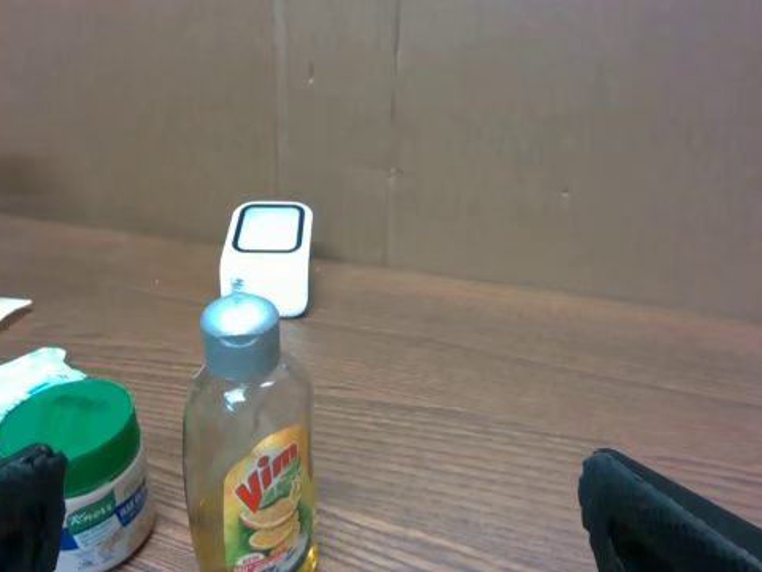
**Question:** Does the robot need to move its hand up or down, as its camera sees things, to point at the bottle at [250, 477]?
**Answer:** down

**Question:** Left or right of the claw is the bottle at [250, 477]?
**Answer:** left

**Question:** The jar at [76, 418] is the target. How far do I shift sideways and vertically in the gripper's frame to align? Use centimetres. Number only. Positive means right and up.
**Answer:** (-13.3, -10.1)

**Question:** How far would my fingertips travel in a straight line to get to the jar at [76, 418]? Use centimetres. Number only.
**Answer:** 21.6

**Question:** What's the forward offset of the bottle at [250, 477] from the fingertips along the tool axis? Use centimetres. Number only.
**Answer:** 8.7

